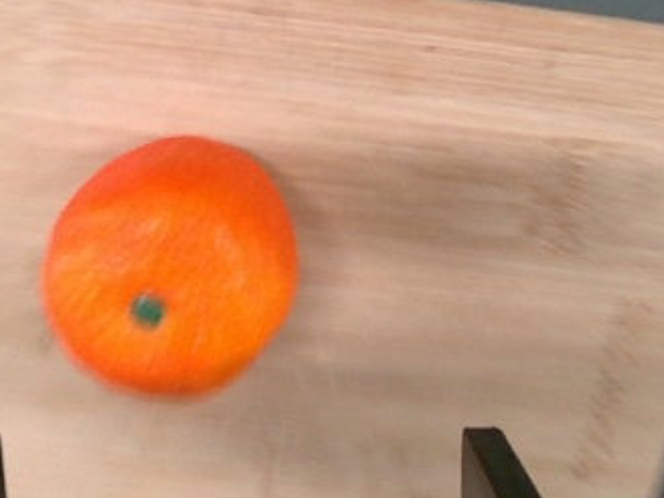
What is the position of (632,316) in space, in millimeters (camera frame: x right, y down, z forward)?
(95, 21, 257)

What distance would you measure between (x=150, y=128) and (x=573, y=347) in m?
0.151

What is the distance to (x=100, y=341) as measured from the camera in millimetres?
193

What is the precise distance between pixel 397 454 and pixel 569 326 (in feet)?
0.236

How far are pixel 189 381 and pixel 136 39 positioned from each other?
99 mm

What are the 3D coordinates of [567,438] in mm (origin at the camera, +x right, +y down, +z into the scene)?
(79, 63, 274)

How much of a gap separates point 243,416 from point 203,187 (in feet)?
0.332

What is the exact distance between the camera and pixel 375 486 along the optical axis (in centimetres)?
27.9

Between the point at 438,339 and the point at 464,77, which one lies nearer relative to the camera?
the point at 464,77

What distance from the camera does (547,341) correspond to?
0.852 feet

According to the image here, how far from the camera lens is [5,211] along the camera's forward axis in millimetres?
239

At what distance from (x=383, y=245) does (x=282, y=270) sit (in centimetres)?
5.0

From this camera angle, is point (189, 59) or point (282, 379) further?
point (282, 379)

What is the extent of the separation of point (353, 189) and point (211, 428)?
0.097m

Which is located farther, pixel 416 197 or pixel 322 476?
pixel 322 476

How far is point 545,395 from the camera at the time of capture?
0.268 meters

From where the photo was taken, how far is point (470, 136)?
23.4cm

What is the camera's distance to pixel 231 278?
0.190 m

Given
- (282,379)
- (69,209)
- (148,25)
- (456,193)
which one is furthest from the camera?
(282,379)

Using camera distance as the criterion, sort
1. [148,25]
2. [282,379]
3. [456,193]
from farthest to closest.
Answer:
1. [282,379]
2. [456,193]
3. [148,25]

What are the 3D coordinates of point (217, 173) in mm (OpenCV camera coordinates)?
(-31, -20, 207)

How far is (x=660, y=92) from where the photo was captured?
9.11 inches

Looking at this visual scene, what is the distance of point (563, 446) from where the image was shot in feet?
0.903
